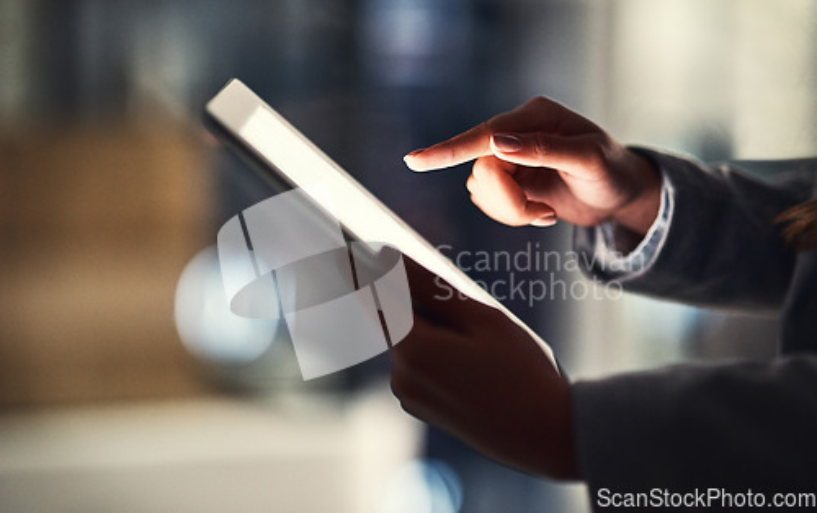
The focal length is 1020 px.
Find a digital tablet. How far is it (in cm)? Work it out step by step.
Pixel: (322, 170)
Endpoints: (211, 102), (554, 360)
Span in pixels = sqrt((554 - 211)^2 + (360 - 102)^2) = 429 px
Actual span ≈ 23.5 cm
Depth = focal length * actual span / span in pixels = 1020 * 23.5 / 429 = 55.9 cm
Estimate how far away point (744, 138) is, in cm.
84.5
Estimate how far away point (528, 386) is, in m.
0.54
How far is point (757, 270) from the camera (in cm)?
68.1
